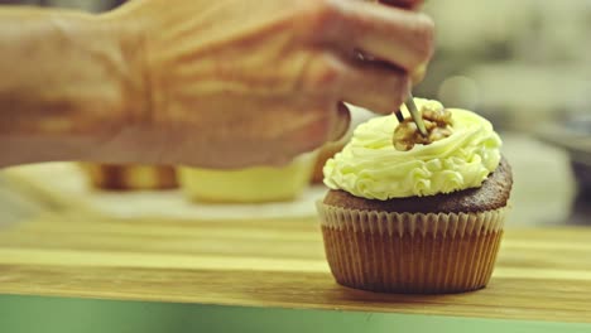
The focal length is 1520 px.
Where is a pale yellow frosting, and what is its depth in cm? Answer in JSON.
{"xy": [417, 163], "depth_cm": 54.5}
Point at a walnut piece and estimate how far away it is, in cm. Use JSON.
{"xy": [431, 124], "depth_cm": 55.9}
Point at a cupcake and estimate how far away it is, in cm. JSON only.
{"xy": [416, 204], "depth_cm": 55.2}
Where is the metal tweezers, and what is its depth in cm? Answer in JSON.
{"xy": [413, 115], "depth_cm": 53.4}
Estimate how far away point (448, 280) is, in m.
0.555
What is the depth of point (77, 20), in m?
0.481
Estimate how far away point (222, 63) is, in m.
0.470
